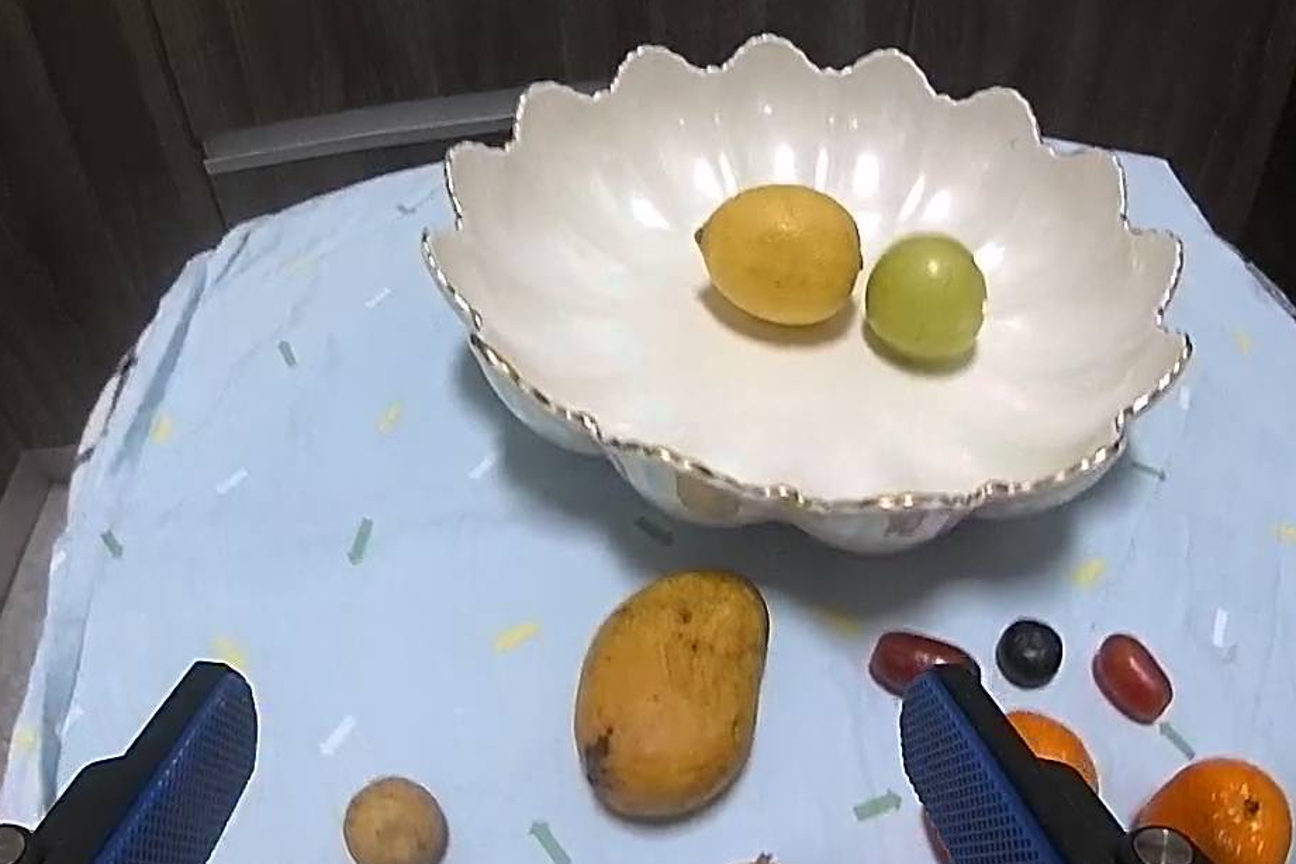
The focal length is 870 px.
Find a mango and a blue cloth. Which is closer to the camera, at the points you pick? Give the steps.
Mango: pixel (671, 694), depth ≈ 20.9 cm
Blue cloth: pixel (252, 491), depth ≈ 30.6 cm
Comparison: 20.9 < 30.6
Closer to the camera: mango
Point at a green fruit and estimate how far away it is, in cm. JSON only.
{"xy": [926, 297], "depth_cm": 29.8}
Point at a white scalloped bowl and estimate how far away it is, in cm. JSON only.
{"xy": [588, 308], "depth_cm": 35.5}
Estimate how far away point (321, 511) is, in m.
0.30
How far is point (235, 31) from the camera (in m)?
0.58
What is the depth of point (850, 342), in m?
0.33
